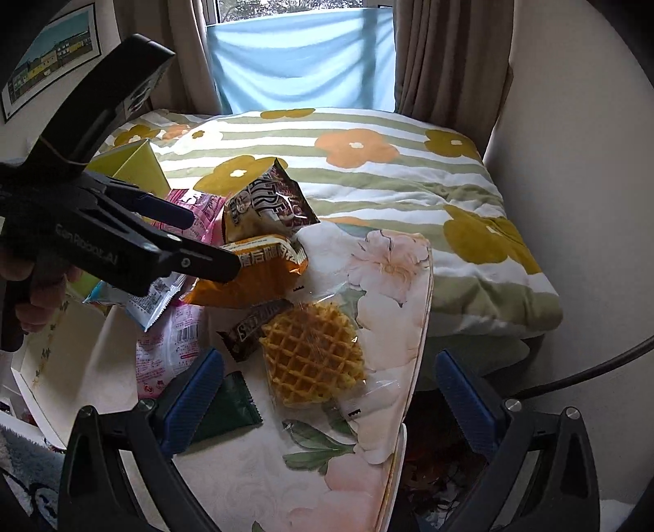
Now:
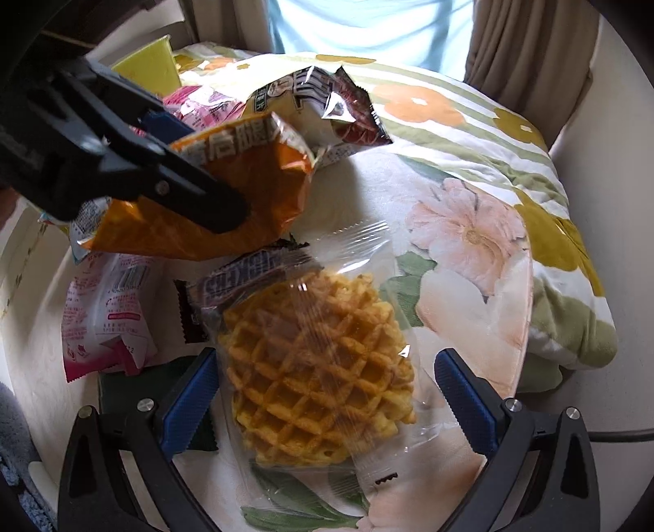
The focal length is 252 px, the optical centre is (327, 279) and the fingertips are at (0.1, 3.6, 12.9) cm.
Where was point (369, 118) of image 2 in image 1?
[304, 206]
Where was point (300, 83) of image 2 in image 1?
[255, 199]
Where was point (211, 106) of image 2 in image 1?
[201, 206]
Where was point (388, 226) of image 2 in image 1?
[334, 275]
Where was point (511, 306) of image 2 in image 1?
[417, 304]
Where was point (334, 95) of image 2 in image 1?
[278, 196]
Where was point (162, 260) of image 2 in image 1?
[203, 320]
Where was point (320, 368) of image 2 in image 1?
[313, 349]
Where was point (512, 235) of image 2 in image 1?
[416, 260]
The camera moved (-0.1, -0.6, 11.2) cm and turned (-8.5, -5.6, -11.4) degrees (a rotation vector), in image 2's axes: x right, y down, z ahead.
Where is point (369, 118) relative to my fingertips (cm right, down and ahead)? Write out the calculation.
In image 1: (304, 206)
Lens distortion: too large to triangulate
Depth by eye: about 13.3 cm
Right of the camera: about 2.7 cm
Down from the camera: about -10.1 cm
Offset = (right, down, depth) - fingertips = (2.7, -10.1, 13.3) - (0.1, 3.6, 12.9) = (2.6, -13.7, 0.4) cm
Between the fingers? no
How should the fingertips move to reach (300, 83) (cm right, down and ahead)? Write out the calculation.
In image 1: (255, 199)
Lens distortion: too large to triangulate
Depth by eye: about 12.6 cm
Right of the camera: about -1.7 cm
Down from the camera: about -12.8 cm
Offset = (right, down, depth) - fingertips = (-1.7, -12.8, 12.6) - (0.1, 3.6, 12.9) = (-1.8, -16.4, -0.3) cm
Between the fingers? no
